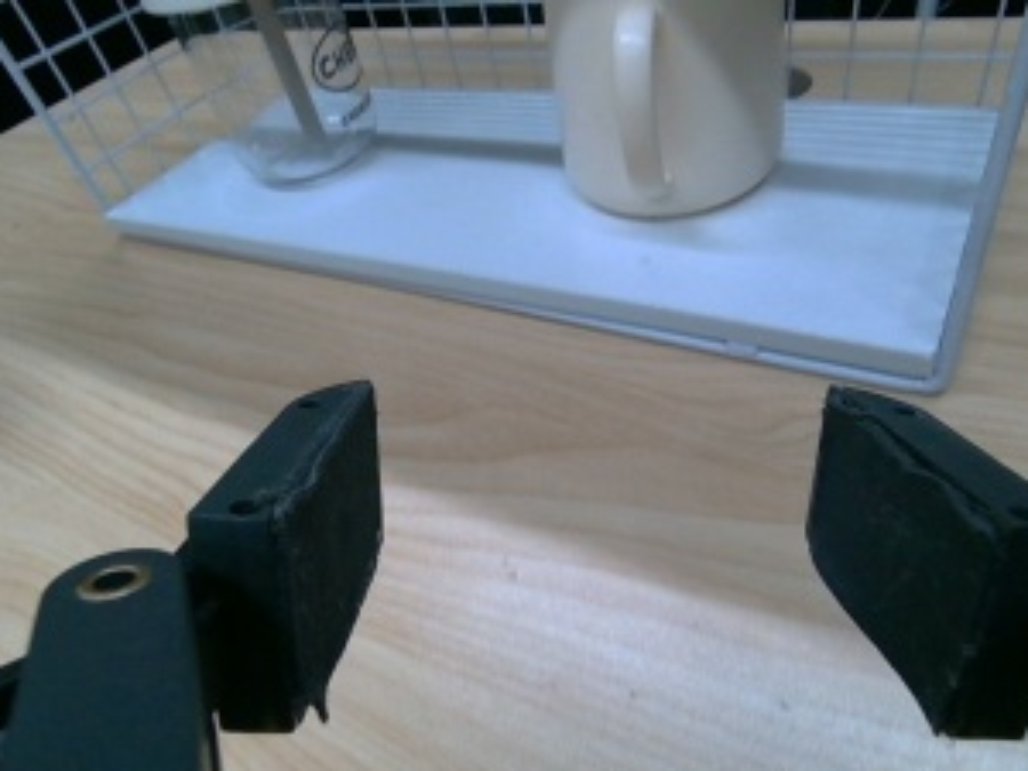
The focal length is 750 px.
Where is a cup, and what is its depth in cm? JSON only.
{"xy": [666, 63], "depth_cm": 23.2}
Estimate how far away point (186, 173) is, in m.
0.40
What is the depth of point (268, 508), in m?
0.07
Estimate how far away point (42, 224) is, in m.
0.43
